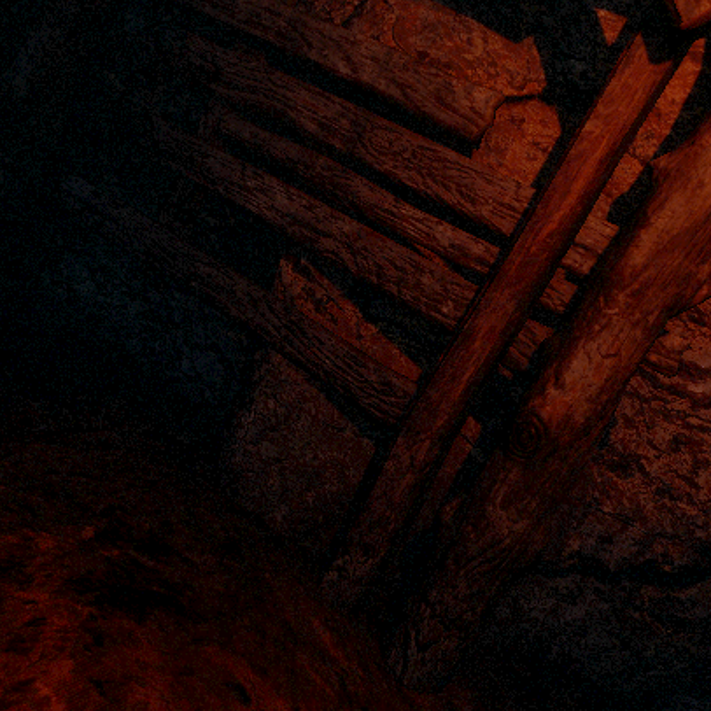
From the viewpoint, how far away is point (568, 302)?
2.36 meters

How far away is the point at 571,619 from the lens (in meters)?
2.92

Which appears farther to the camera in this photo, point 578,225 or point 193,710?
point 578,225

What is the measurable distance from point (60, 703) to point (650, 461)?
269 cm

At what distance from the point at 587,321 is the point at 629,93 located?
2.90 ft

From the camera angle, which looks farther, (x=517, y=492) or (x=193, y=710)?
(x=517, y=492)

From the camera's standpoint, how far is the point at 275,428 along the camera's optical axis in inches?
113

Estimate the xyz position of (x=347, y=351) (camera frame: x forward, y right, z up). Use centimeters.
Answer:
(275, -3, 2)

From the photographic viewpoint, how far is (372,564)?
2.47 meters

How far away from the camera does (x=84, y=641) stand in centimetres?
162

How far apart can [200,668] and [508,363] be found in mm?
1647

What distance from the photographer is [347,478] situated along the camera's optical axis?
9.31 feet

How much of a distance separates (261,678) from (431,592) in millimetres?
764

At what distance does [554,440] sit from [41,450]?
85.2 inches

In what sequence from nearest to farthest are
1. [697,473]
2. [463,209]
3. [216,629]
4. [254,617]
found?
[216,629]
[254,617]
[463,209]
[697,473]

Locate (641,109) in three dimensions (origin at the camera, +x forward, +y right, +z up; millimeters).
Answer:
(2105, 1100, 941)

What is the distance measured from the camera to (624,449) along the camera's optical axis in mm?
2874

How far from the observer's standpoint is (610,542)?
287cm

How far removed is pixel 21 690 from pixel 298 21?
9.76ft

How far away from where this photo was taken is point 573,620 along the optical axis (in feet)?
9.58

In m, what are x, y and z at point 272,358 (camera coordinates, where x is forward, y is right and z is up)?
(2.96, -0.43, -0.02)

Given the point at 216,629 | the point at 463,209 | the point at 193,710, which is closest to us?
the point at 193,710

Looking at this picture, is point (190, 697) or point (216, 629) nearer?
point (190, 697)
